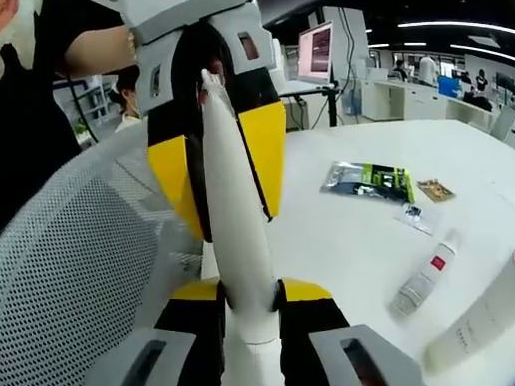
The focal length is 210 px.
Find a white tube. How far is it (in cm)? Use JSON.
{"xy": [236, 214], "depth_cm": 8.4}
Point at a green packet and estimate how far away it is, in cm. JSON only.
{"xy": [349, 179], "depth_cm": 34.4}
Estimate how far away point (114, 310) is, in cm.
15.7
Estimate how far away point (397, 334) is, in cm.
11.6
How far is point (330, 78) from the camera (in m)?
0.627
